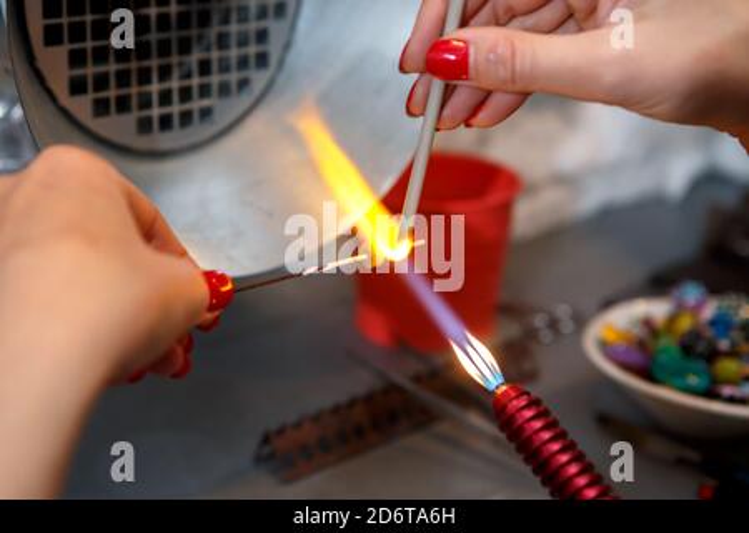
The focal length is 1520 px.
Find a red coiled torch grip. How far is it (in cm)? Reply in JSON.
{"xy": [546, 447], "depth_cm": 57.8}
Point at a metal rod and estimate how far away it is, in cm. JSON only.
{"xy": [305, 272], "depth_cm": 62.3}
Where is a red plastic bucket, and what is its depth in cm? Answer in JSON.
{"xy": [480, 255], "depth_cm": 84.6}
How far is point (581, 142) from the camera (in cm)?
104.0
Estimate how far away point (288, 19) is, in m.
0.721
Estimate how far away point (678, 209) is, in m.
1.078
